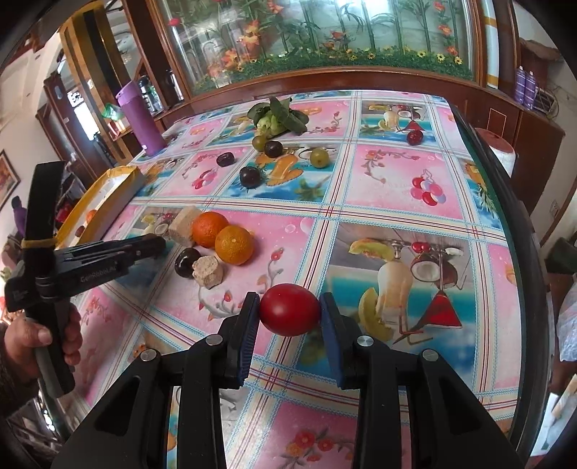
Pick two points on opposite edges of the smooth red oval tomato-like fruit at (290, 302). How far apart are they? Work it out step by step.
Real span ≈ 2.9 cm
Edges: (290, 283), (290, 337)
Apparent span = 337 − 283 = 54 px
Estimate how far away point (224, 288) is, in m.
0.177
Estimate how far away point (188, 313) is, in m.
0.168
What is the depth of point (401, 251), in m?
0.160
